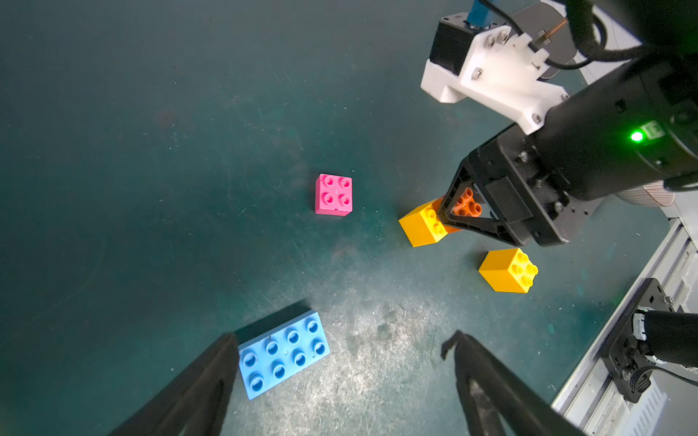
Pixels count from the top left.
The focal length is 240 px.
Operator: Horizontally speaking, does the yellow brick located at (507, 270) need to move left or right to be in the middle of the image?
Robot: left
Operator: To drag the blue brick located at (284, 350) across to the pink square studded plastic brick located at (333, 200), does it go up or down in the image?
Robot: up
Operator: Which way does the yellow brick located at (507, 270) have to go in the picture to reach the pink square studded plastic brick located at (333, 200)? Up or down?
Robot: up
